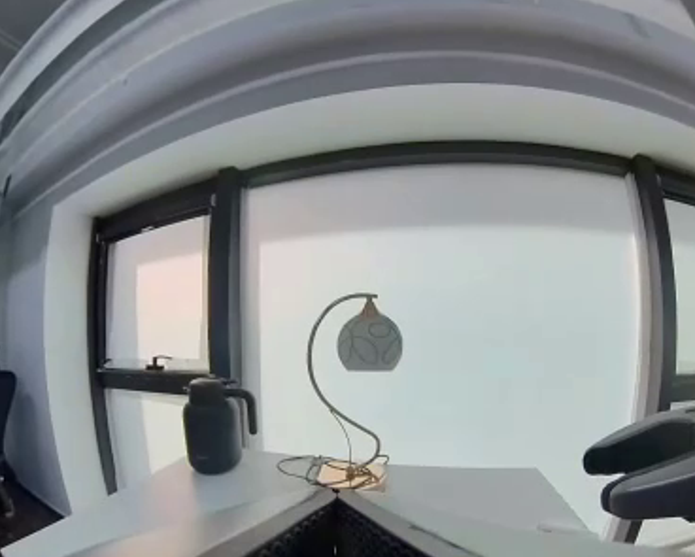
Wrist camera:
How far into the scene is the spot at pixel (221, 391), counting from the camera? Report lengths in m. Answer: Around 0.574 metres
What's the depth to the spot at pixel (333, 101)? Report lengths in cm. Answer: Around 84.7 centimetres
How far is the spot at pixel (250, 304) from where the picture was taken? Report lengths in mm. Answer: Around 1129 millimetres
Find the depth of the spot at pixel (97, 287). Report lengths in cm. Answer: Around 125.3 centimetres
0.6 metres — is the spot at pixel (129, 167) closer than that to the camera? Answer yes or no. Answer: No
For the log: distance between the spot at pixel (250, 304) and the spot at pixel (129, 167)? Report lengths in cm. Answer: Around 76.5 centimetres
